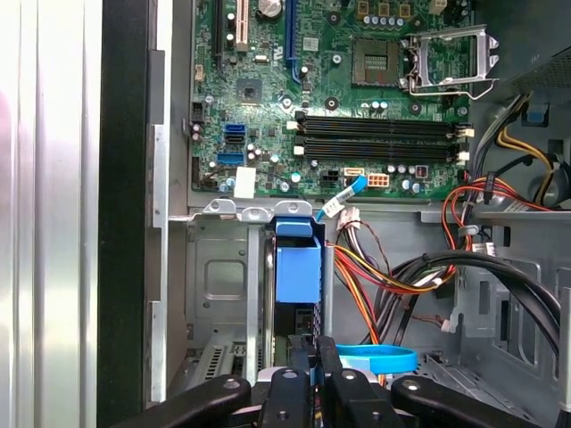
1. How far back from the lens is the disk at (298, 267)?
0.167 metres
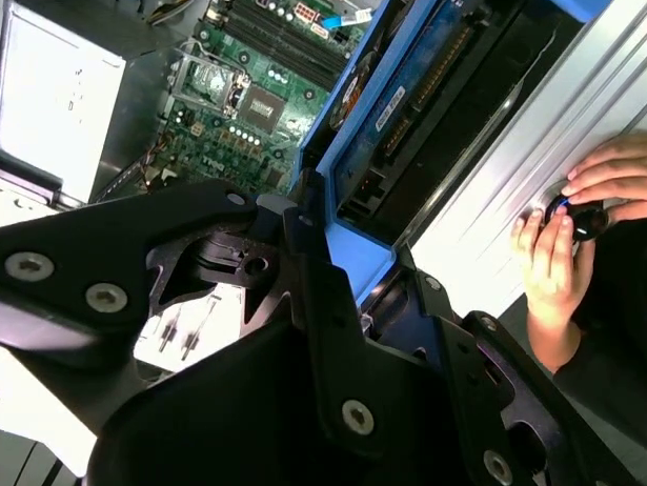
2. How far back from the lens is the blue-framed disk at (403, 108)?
0.123 metres
